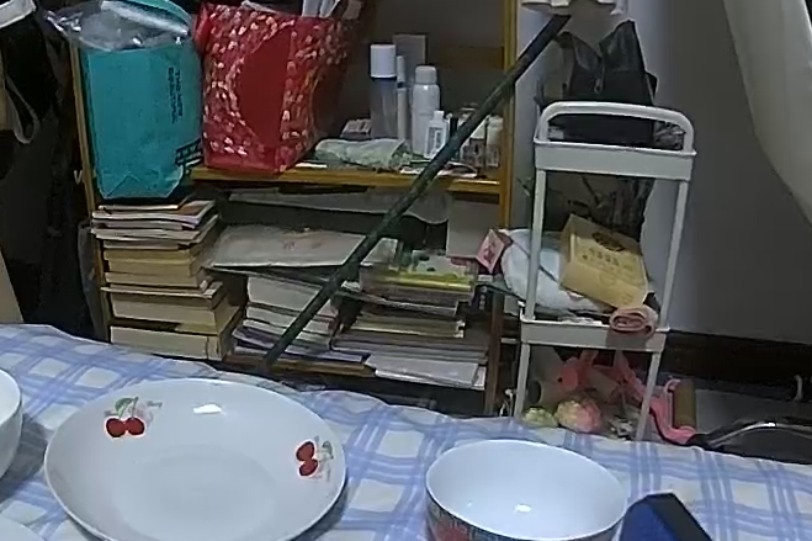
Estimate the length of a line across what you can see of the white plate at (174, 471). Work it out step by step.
Actual size ≈ 18.5 cm
Edge pixels: (46, 473), (344, 473)
Size in the image = 344 − 46 = 298 px
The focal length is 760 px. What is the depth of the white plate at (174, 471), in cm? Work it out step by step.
Depth = focal length × actual size ÷ size in the image = 760 × 18.5 ÷ 298 = 47.2 cm
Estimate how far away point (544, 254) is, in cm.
99.1
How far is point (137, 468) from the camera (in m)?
0.483
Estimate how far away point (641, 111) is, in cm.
79.3
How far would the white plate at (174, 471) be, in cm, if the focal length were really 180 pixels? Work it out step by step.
Depth = focal length × actual size ÷ size in the image = 180 × 18.5 ÷ 298 = 11.2 cm
